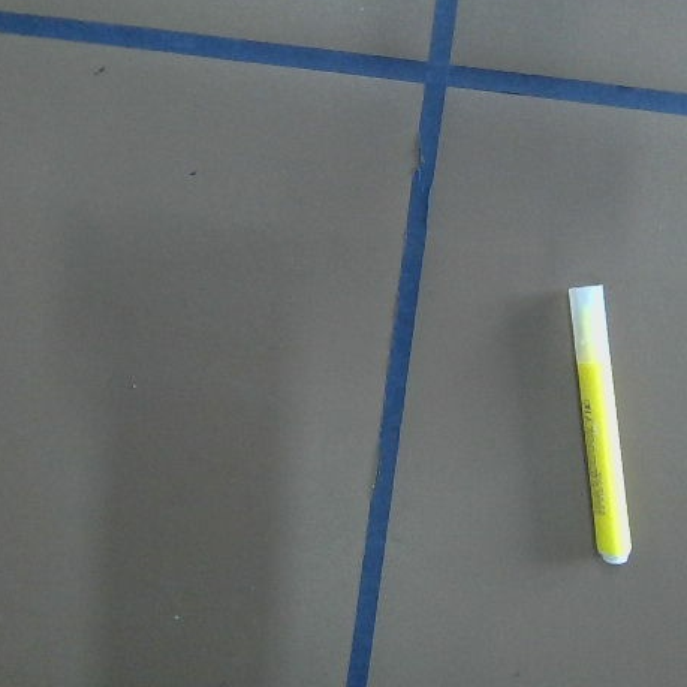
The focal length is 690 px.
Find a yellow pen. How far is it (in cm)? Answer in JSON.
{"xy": [587, 301], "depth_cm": 32.7}
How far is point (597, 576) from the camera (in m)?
0.341
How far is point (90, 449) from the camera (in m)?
0.339
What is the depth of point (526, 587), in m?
0.341
